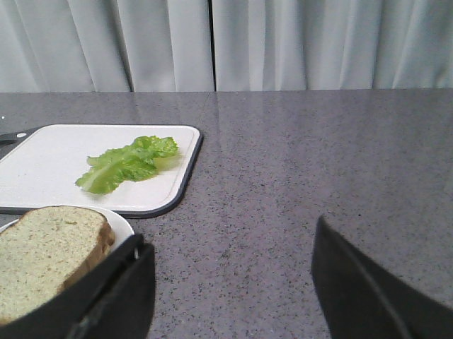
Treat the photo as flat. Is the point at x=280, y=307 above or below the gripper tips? below
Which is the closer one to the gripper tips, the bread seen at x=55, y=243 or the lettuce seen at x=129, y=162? the bread
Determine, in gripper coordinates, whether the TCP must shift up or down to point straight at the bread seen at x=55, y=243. down
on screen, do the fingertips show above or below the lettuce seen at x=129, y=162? below
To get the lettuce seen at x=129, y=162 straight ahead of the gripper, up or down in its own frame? down
